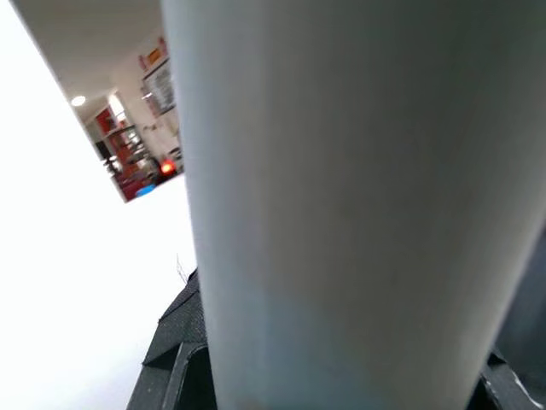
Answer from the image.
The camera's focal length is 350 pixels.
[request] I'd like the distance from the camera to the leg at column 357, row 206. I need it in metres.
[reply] 0.045 m
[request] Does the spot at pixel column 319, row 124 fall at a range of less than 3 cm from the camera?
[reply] No
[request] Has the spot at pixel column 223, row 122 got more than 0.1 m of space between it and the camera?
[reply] No
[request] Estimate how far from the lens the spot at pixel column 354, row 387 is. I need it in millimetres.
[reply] 57 mm
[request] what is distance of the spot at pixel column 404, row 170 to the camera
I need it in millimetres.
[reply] 44 mm
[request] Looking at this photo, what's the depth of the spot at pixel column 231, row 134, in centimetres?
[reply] 4.8 cm
